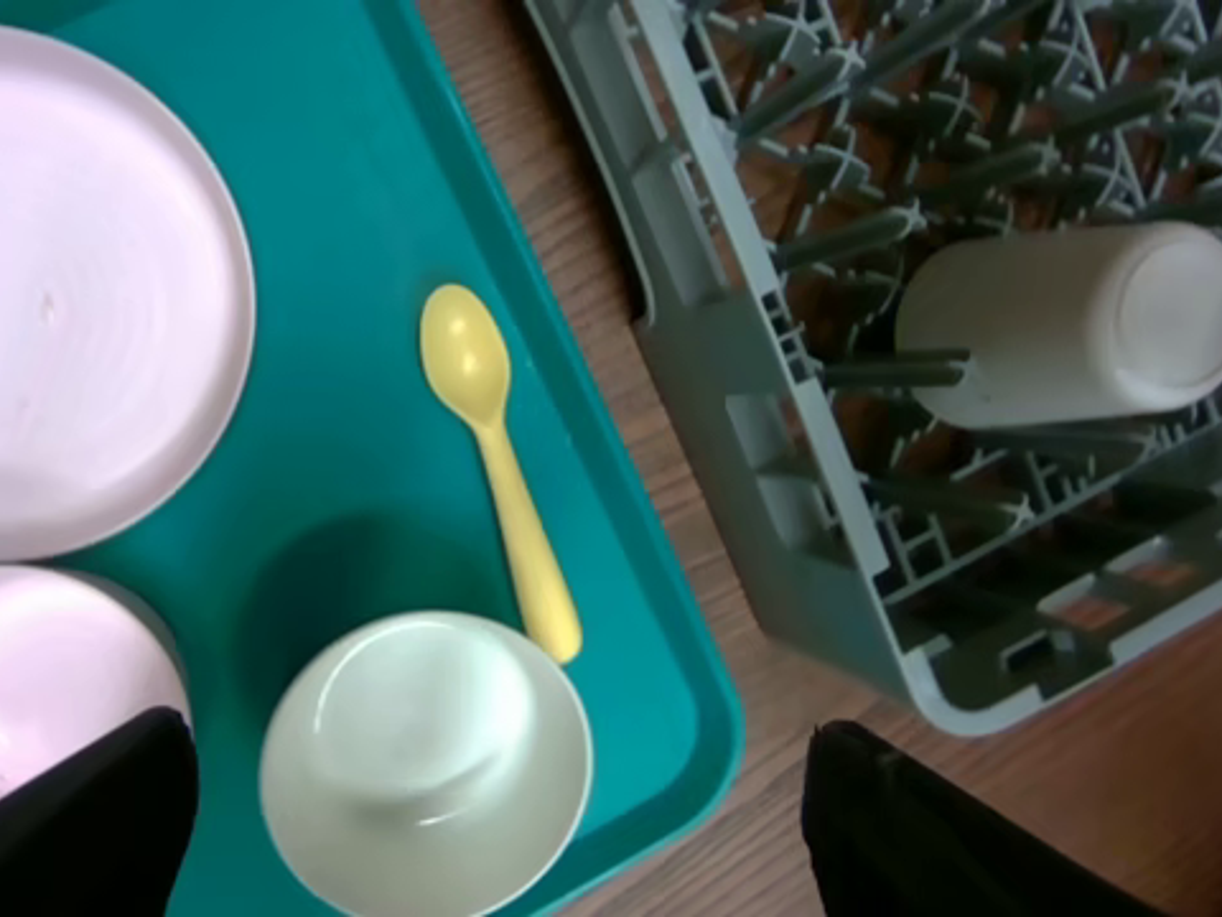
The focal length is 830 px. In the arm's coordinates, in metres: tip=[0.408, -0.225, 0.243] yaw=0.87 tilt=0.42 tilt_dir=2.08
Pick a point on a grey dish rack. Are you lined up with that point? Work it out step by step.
Grey dish rack: at (838, 136)
Where the gripper would land: (409, 504)
Offset right in the image ≈ 0.176 m
Offset up in the image ≈ 0.153 m
Image right, in the arm's axes = (cos(yaw), sin(yaw)) = (cos(0.87), sin(0.87)) = (0.645, 0.764)
Image up, in the arm's axes = (-sin(yaw), cos(yaw)) = (-0.764, 0.645)
Move = offset right * image right + offset up * image up = 0.176 * (0.645, 0.764) + 0.153 * (-0.764, 0.645) = (-0.003, 0.233) m
Target = tip + move = (0.408, -0.225) + (-0.003, 0.233) = (0.405, 0.008) m
Length of the move = sqrt((-0.003)^2 + 0.233^2) = 0.233 m
Lined up (within 0.02 m)? 0.233 >= 0.02, so no
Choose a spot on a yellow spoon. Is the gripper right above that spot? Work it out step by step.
Yellow spoon: at (464, 365)
Where the gripper would land: (409, 504)
Offset right in the image ≈ 0.021 m
Offset up in the image ≈ 0.056 m
Image right, in the arm's axes = (cos(yaw), sin(yaw)) = (cos(0.87), sin(0.87)) = (0.645, 0.764)
Image up, in the arm's axes = (-sin(yaw), cos(yaw)) = (-0.764, 0.645)
Move = offset right * image right + offset up * image up = 0.021 * (0.645, 0.764) + 0.056 * (-0.764, 0.645) = (-0.029, 0.052) m
Target = tip + move = (0.408, -0.225) + (-0.029, 0.052) = (0.379, -0.173) m
Length of the move = sqrt((-0.029)^2 + 0.052^2) = 0.060 m
Lined up (within 0.02 m)? 0.060 >= 0.02, so no
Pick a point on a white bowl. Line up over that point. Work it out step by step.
White bowl: at (426, 773)
Where the gripper would land: (409, 504)
Offset right in the image ≈ 0.007 m
Offset up in the image ≈ -0.108 m
Image right, in the arm's axes = (cos(yaw), sin(yaw)) = (cos(0.87), sin(0.87)) = (0.645, 0.764)
Image up, in the arm's axes = (-sin(yaw), cos(yaw)) = (-0.764, 0.645)
Move = offset right * image right + offset up * image up = 0.007 * (0.645, 0.764) + (-0.108) * (-0.764, 0.645) = (0.087, -0.064) m
Target = tip + move = (0.408, -0.225) + (0.087, -0.064) = (0.495, -0.289) m
Length of the move = sqrt(0.087^2 + (-0.064)^2) = 0.108 m
Already lined up (within 0.02 m)? 0.108 >= 0.02, so no
